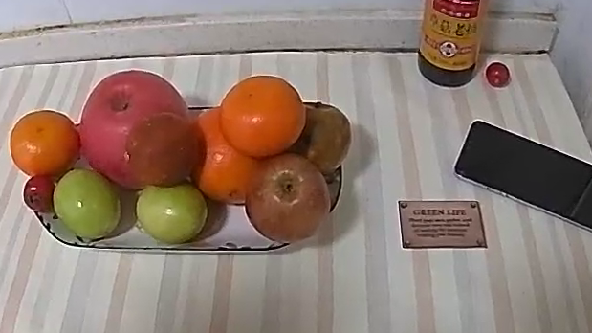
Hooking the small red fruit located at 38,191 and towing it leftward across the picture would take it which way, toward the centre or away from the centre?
away from the centre
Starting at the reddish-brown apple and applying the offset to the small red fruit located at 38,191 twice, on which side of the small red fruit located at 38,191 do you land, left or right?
left
